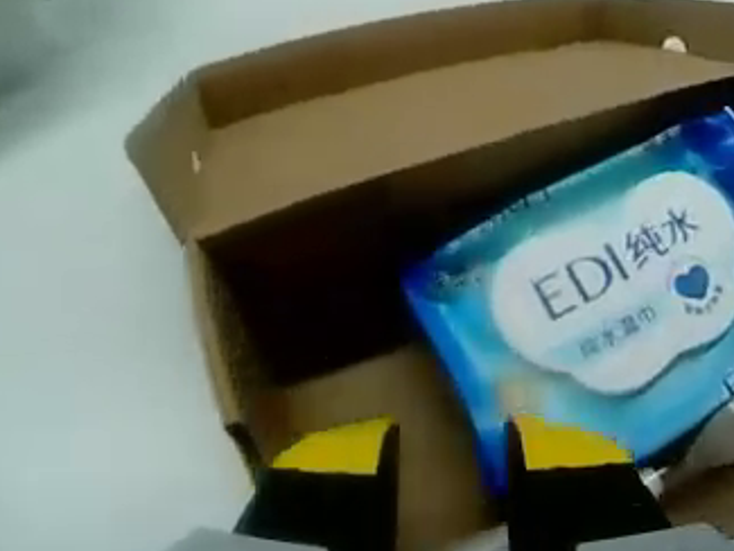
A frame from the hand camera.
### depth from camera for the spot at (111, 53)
Its depth is about 0.369 m.

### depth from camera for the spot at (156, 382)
Its depth is about 0.219 m.

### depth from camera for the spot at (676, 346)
Its depth is about 0.148 m.

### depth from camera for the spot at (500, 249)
Its depth is about 0.179 m.

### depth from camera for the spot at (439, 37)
Its depth is about 0.277 m.

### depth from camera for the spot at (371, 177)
Its depth is about 0.156 m.

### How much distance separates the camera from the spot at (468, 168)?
0.165 m or so.

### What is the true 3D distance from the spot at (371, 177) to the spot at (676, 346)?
I get 0.127 m.

